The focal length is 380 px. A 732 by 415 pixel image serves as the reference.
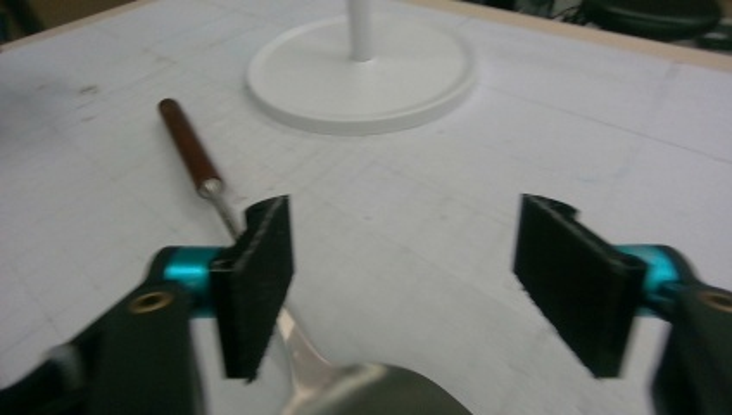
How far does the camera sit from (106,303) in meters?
0.193

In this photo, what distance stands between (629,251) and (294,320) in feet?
0.472

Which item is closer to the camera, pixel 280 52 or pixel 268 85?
pixel 268 85

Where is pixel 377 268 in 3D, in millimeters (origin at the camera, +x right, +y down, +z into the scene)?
(6, 33, 198)

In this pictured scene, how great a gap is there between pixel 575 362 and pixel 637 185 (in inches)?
5.14

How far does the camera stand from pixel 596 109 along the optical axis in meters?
0.286

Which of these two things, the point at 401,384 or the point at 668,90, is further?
the point at 668,90

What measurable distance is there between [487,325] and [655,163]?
0.557 feet

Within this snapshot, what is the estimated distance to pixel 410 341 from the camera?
6.72 inches

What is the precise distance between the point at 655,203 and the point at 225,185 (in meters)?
0.265

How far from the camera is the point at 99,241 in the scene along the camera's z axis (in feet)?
0.728

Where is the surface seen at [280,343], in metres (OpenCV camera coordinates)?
(-0.040, 0.063, 0.174)

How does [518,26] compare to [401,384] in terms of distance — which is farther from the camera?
[518,26]

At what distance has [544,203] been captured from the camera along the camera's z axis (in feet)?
0.300

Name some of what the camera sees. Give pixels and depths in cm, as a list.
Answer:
- handle [190, 146]: 25.3 cm
- bowl [380, 391]: 15.4 cm

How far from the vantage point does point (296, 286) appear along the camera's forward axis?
19.4 centimetres

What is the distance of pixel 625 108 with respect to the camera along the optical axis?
285mm

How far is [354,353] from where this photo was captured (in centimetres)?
16.8
